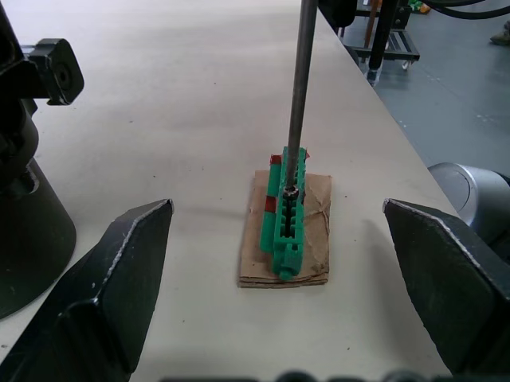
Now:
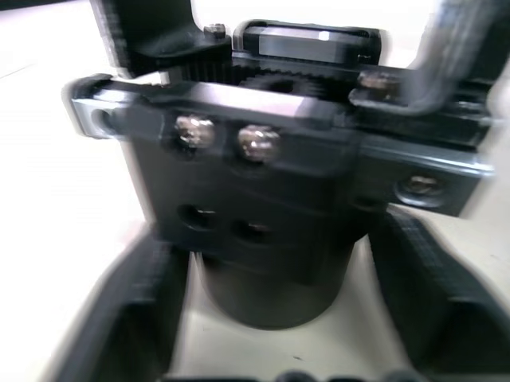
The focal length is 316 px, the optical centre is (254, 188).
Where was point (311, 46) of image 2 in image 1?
out of view
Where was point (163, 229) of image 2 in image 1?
on the gripper
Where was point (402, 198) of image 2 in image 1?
moved
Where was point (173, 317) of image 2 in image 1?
on the gripper
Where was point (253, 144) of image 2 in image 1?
out of view
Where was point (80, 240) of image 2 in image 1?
out of view
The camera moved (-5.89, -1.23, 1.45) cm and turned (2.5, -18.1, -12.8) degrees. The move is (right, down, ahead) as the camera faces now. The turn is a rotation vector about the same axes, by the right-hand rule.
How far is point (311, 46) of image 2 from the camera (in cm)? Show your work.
In image 1: out of view, so can't triangulate
Depth ≈ 6.6 cm
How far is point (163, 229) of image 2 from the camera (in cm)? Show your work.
In image 1: it moves with the camera, so can't triangulate
Depth ≈ 6.3 cm
